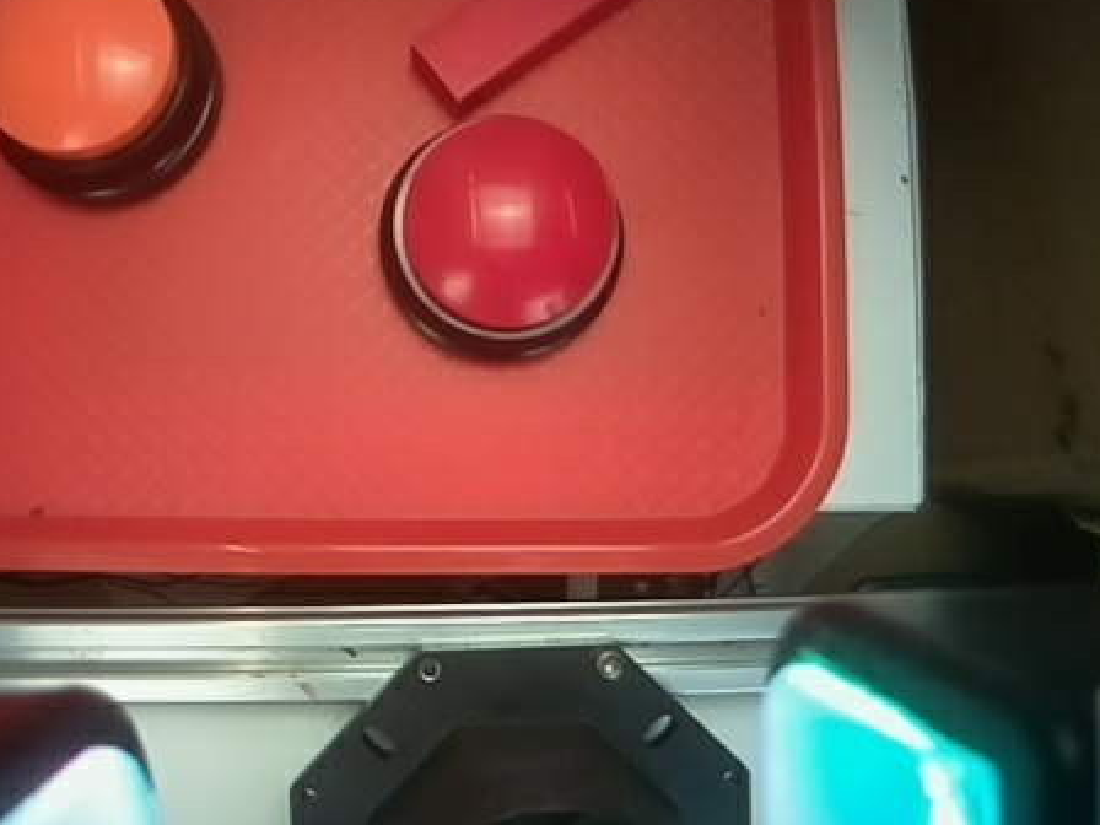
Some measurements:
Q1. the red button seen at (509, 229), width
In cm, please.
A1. Roughly 7.9 centimetres

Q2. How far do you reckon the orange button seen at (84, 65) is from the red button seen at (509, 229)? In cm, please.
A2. Roughly 15.2 centimetres

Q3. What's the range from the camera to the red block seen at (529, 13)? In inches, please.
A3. Roughly 11.4 inches

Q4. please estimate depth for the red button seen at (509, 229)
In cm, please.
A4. Roughly 26.8 centimetres

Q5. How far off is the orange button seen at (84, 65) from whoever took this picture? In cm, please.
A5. Roughly 26.2 centimetres

